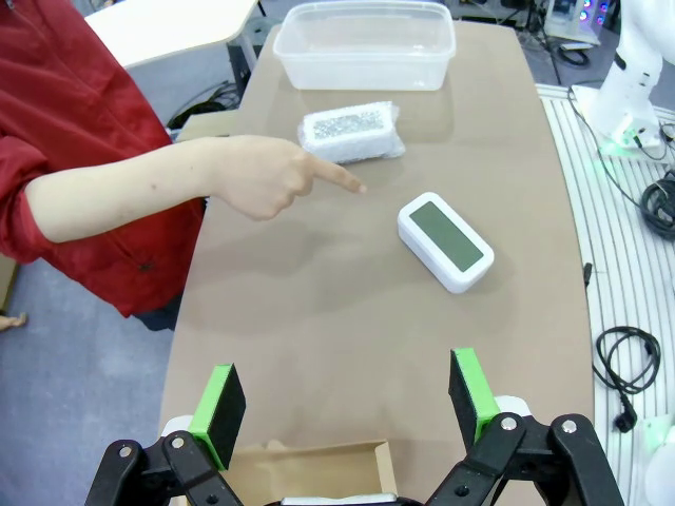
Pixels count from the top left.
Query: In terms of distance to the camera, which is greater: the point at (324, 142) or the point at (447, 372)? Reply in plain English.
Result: It's the point at (324, 142).
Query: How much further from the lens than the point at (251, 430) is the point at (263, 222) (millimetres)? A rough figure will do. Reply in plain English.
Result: Roughly 128 mm farther from the camera.
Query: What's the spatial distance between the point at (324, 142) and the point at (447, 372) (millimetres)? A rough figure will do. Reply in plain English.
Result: Around 376 mm.
